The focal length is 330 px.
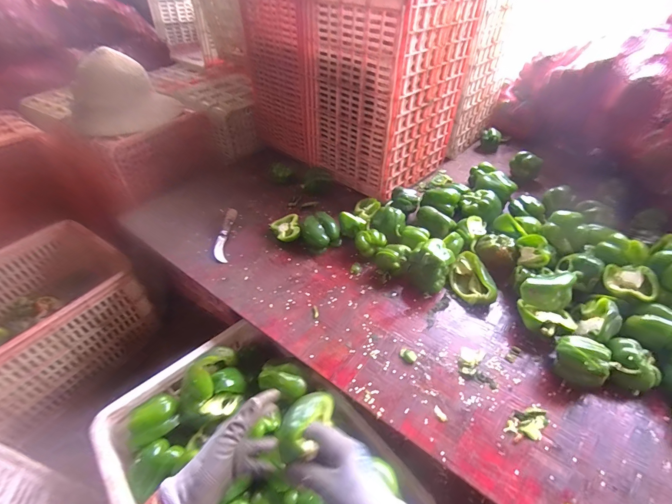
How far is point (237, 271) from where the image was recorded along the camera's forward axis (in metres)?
0.78

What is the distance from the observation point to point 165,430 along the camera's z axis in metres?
0.60

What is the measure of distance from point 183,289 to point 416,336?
0.84 meters

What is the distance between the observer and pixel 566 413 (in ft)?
1.78

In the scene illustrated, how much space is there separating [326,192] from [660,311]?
811 mm

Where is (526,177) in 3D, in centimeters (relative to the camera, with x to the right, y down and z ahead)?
(61.0, -23.9, 105.2)

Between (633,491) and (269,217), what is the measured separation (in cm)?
88.1

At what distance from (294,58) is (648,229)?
1.07 m

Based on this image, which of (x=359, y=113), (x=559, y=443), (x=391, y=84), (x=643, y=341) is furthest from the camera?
(x=359, y=113)

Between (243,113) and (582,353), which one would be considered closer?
(582,353)

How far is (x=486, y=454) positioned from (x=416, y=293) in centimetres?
31.2

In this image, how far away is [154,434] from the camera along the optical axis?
598 mm

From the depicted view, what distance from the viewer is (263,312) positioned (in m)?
0.68

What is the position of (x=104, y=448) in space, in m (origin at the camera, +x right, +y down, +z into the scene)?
(-0.423, 0.358, 0.600)

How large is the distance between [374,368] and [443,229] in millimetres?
392

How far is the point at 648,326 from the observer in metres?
0.58

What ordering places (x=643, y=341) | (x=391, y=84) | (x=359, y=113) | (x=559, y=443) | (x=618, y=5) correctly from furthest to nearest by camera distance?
(x=618, y=5)
(x=359, y=113)
(x=391, y=84)
(x=643, y=341)
(x=559, y=443)

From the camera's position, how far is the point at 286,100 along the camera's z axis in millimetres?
1155

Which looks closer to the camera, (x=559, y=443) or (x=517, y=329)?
(x=559, y=443)

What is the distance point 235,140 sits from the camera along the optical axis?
4.456ft

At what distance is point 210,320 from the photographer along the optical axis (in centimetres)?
123.9

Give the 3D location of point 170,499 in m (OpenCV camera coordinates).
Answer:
(-0.170, 0.253, 0.336)

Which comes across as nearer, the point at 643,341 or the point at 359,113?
the point at 643,341
